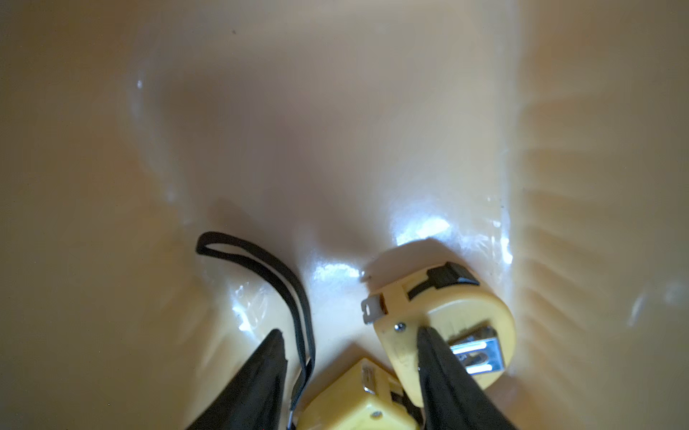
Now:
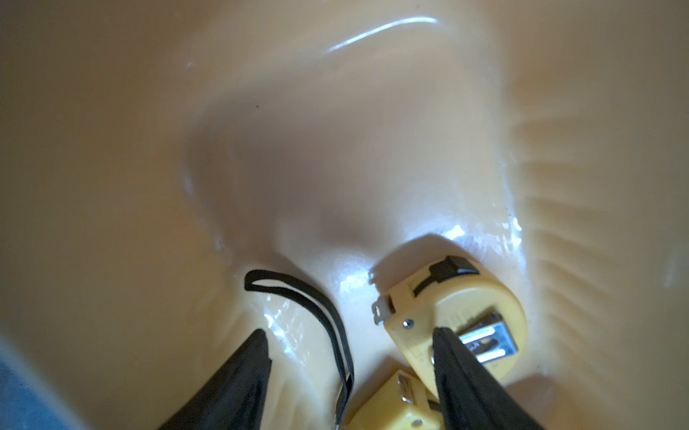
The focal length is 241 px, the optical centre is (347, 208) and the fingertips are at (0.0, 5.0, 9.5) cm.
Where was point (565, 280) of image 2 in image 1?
[550, 286]
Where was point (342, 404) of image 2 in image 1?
[299, 389]
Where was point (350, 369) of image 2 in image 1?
[311, 353]
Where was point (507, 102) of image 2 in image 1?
[518, 80]
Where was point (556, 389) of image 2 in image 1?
[519, 388]
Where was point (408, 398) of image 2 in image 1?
[370, 388]
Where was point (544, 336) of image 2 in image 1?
[517, 338]
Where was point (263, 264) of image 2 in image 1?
[223, 227]
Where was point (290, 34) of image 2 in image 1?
out of view
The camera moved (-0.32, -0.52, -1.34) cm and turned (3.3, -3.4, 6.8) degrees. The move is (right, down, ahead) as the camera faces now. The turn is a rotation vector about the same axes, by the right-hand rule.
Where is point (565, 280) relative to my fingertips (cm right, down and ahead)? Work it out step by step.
In image 1: (550, 286)
Lens distortion: small
With the camera's turn undone = (550, 286) rotated by (-3.3, 3.4, -6.8) degrees = (589, 279)
Disparity in x = 589 - 565 = 24 px
Pixels from centre = 589 - 347 = 242 px
Depth = (focal length · move right - pixels from centre · move ahead) / disparity = (241 · (-0.32) - 242 · (-1.34)) / 24 = (-77.12 - (-324.28)) / 24 = 247.16 / 24 = 10.3 cm
Right of the camera ≈ 9.3 cm
Down from the camera ≈ 2.9 cm
Offset = (right, down, depth) - fingertips = (9.3, 2.9, 10.3) - (0.0, 5.0, 9.5) = (9.3, -2.1, 0.8) cm
Between the fingers? no
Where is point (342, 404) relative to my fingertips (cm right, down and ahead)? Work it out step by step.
In image 1: (299, 389)
Lens distortion: small, but non-square pixels can throw off triangulation
Estimated depth ≈ 13.6 cm
Right of the camera ≈ -0.3 cm
Down from the camera ≈ 10.4 cm
Offset = (right, down, depth) - fingertips = (-0.3, 10.4, 13.6) - (0.0, 5.0, 9.5) = (-0.3, 5.4, 4.1) cm
Between the fingers? no
